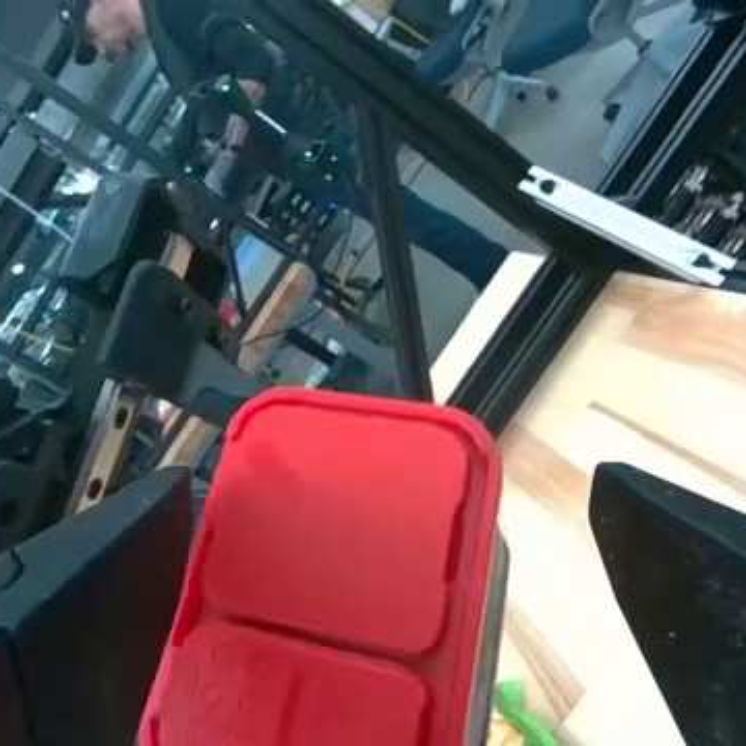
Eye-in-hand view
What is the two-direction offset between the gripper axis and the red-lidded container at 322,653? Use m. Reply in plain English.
0.013 metres to the left and 0.016 metres down, roughly.

